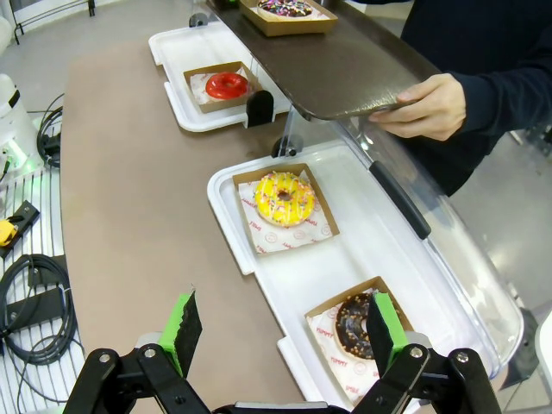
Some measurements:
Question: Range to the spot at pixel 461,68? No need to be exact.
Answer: 17in.

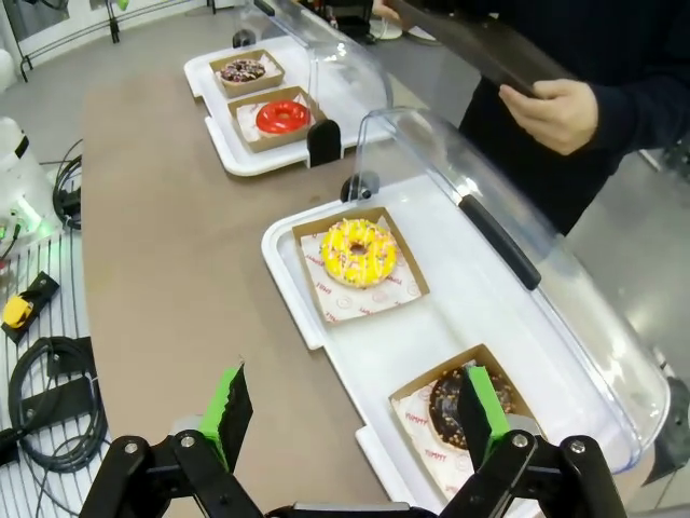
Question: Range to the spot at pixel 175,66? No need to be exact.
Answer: 31in.

